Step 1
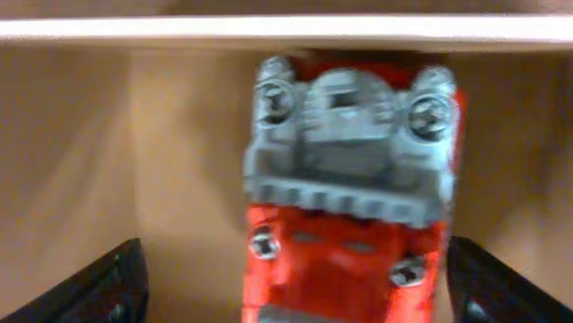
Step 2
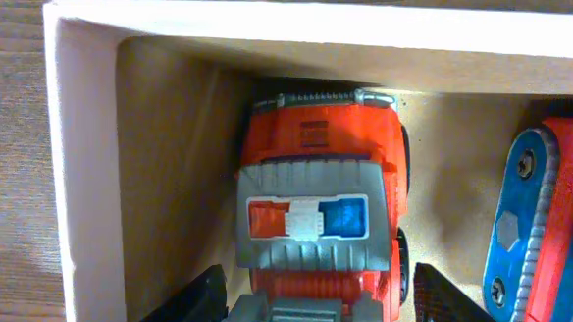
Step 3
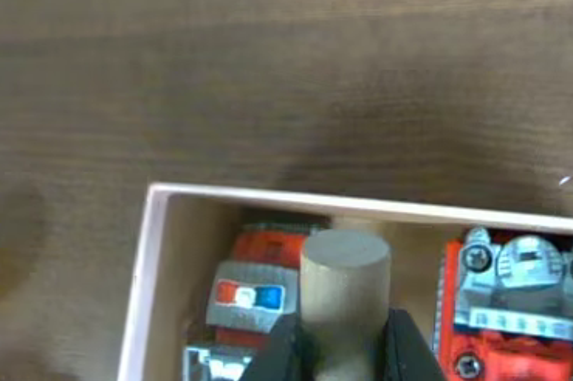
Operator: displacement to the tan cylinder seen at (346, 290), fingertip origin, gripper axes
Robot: 0.3 centimeters right / 1.8 centimeters up / 0.8 centimeters back
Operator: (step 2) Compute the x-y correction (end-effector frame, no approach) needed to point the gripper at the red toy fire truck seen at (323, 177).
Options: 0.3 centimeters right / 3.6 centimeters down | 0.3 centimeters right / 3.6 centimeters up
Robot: 0.3 centimeters right / 3.6 centimeters up
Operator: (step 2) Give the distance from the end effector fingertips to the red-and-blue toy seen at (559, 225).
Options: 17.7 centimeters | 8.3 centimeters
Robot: 8.3 centimeters
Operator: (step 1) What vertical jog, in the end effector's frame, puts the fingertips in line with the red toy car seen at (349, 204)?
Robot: 0.9 centimeters up
